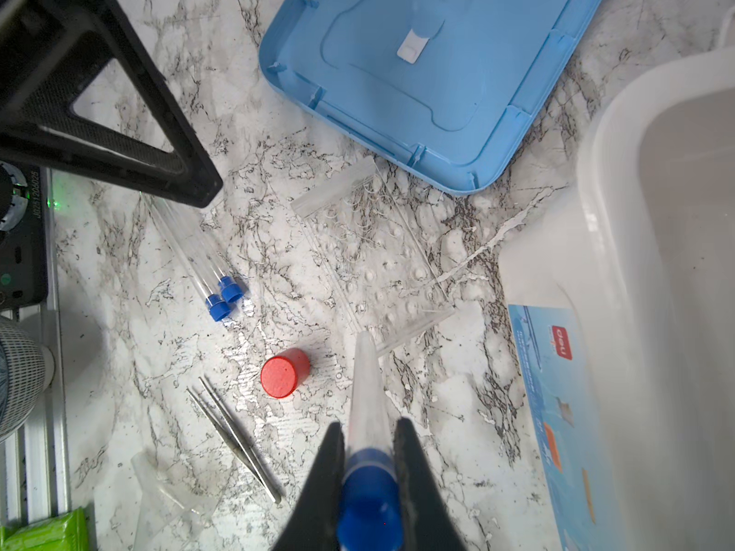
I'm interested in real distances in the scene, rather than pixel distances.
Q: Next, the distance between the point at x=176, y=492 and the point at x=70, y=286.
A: 20.4 cm
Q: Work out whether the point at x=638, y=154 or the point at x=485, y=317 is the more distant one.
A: the point at x=485, y=317
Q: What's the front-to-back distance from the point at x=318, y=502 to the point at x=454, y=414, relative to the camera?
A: 19.3 cm
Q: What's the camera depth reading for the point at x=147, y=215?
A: 29.0 cm
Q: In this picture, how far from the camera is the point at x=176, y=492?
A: 27.0 cm
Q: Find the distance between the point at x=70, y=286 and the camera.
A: 29.1 cm
